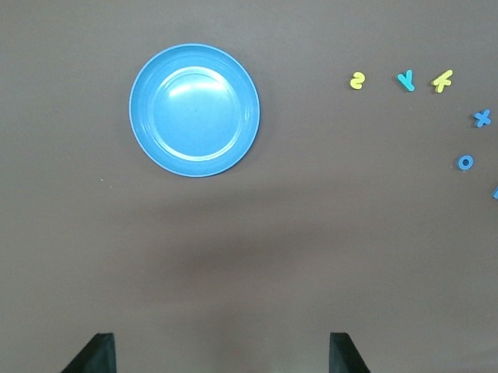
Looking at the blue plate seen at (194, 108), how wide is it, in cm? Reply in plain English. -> The blue plate seen at (194, 108) is roughly 19.7 cm across.
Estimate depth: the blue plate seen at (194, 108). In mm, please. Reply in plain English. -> The blue plate seen at (194, 108) sits 567 mm from the camera.
